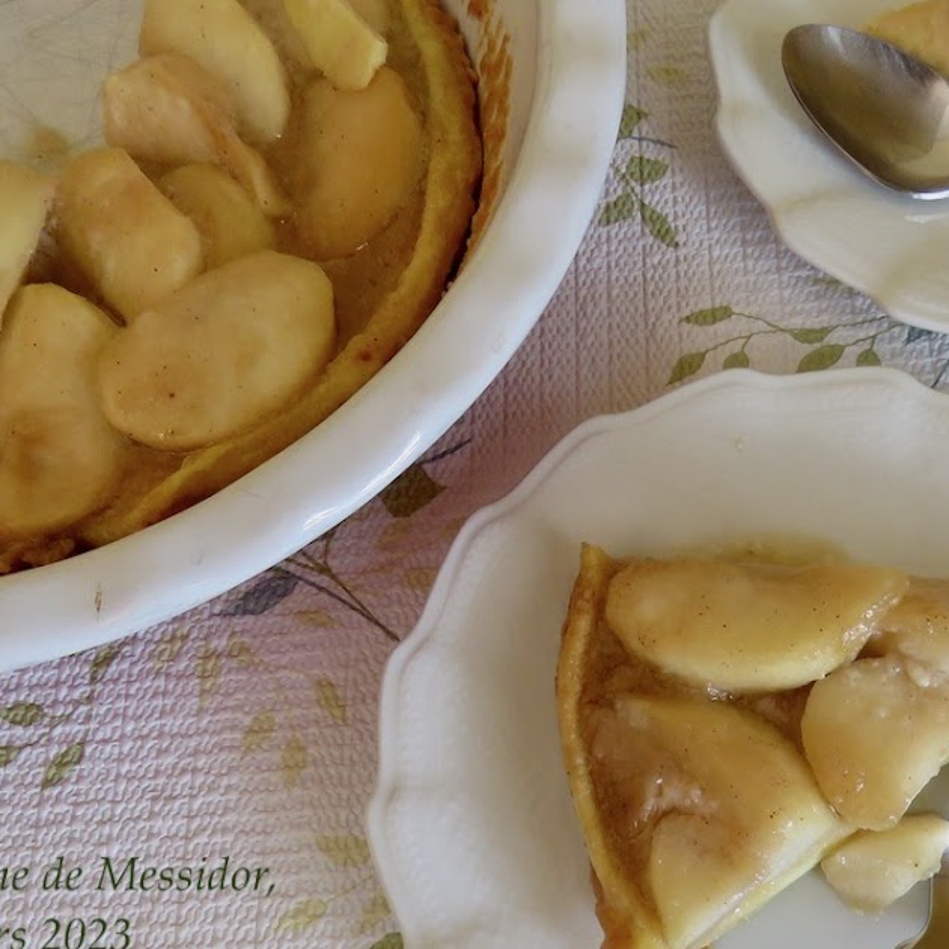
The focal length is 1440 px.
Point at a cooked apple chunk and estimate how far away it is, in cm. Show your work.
Position in the image: (747, 618)
Edge pixels: (607, 622), (900, 594)
Span in pixels = √((900 - 607)² + (622 - 594)²) = 294 px
Actual span ≈ 5.8 cm
Depth = focal length · actual span / span in pixels = 1440 · 5.8 / 294 = 28.4 cm
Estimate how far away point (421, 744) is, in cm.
28.3
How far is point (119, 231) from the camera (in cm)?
29.2
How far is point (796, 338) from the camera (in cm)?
34.6
